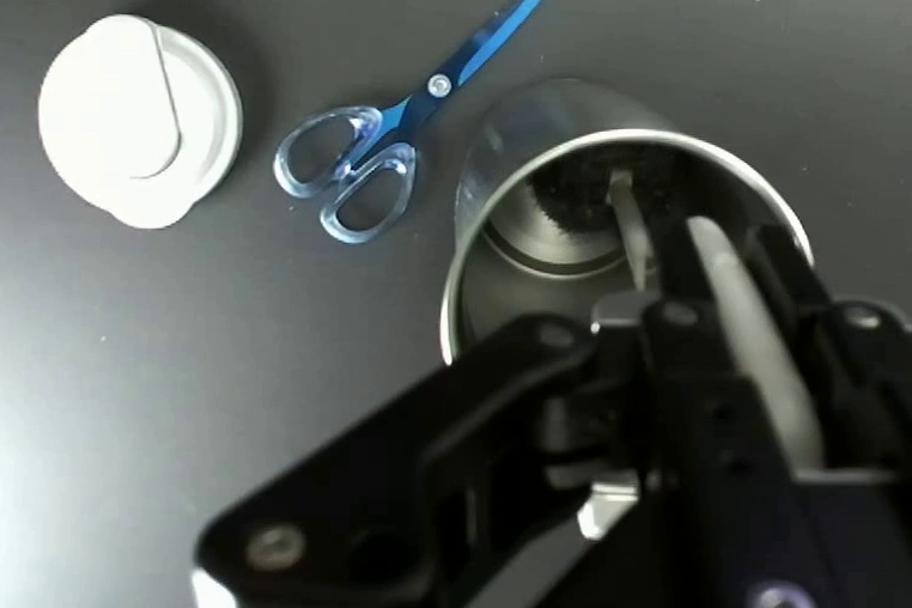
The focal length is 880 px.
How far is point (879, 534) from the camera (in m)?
0.088
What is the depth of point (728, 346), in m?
0.122
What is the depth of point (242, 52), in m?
0.407
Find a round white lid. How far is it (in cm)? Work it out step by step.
Pixel: (137, 93)
Opposite edges: (56, 57), (219, 179)
Span in pixels = √((219 − 56)² + (179 − 57)²) = 204 px
Physical span ≈ 8.8 cm
Depth = focal length × physical span / span in pixels = 880 × 8.8 / 204 = 38.0 cm
